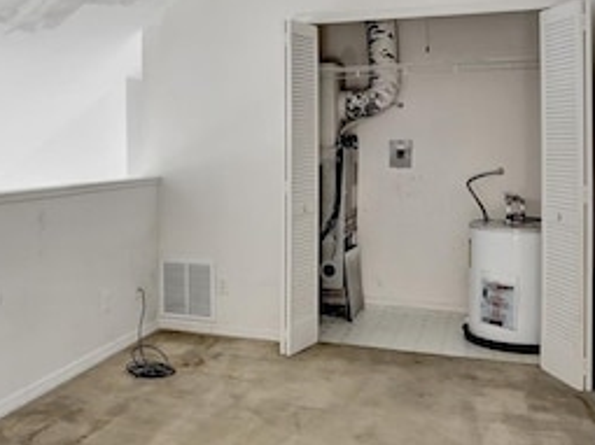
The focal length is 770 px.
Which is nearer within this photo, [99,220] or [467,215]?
[99,220]

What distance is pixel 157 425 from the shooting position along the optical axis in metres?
3.62

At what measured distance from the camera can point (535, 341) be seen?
16.9ft

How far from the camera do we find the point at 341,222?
5.66 m

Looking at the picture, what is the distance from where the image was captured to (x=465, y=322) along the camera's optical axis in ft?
18.6

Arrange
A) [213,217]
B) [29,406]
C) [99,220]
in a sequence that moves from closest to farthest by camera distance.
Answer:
1. [29,406]
2. [99,220]
3. [213,217]

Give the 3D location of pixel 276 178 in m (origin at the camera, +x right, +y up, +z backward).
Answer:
(-0.15, 0.29, -5.09)

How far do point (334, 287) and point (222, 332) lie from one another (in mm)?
919

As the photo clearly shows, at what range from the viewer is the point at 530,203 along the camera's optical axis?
5797 mm

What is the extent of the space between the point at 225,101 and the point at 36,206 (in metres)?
1.75

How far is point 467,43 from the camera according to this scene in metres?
5.80

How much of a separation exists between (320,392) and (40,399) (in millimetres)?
1441

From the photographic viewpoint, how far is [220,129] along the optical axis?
5.14 meters

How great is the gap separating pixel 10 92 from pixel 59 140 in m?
1.42

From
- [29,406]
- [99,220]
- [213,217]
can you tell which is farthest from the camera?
[213,217]

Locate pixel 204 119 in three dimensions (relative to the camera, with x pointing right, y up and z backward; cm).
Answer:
(-63, 69, -515)

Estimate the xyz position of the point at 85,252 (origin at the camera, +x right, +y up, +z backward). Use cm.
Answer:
(-121, -18, -429)

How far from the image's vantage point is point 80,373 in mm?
4241

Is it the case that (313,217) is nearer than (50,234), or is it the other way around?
(50,234)

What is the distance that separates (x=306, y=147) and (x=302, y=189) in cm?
27

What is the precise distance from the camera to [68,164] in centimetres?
646

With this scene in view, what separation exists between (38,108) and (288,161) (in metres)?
2.11

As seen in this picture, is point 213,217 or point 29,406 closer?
point 29,406
